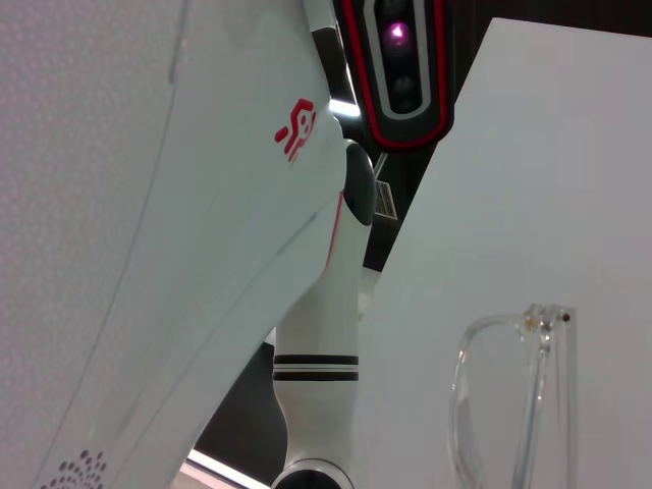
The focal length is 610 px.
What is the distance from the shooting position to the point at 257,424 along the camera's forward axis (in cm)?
398.8

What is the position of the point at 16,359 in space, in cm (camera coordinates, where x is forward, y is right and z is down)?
(18.5, -9.4, 3.3)

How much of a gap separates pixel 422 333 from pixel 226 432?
349.2 cm

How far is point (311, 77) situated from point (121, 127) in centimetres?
10.2

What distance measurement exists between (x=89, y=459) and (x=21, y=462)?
0.128ft

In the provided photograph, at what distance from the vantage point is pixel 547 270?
33.04 inches

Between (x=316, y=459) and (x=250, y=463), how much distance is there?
146.30 inches

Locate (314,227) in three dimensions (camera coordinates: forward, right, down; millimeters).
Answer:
(377, -12, -11)

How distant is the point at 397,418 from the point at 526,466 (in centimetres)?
16.3

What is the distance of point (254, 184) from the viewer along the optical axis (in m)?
0.268

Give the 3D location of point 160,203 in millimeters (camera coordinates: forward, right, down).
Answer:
(217, -61, -15)

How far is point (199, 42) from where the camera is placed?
8.11 inches

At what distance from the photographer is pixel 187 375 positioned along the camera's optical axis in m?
0.290

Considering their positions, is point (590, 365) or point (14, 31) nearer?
point (14, 31)

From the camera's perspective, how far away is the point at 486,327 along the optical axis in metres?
0.833

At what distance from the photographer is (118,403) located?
0.796 feet

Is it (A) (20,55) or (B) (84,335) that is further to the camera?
(B) (84,335)

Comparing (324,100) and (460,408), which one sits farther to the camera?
(460,408)

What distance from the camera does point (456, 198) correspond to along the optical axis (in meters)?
0.910

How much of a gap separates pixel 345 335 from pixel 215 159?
10.69 inches

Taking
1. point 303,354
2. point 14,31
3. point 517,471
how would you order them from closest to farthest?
point 14,31
point 303,354
point 517,471

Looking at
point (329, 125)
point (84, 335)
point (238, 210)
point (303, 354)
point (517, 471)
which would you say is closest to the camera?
point (84, 335)

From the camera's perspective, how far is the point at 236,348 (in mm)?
337
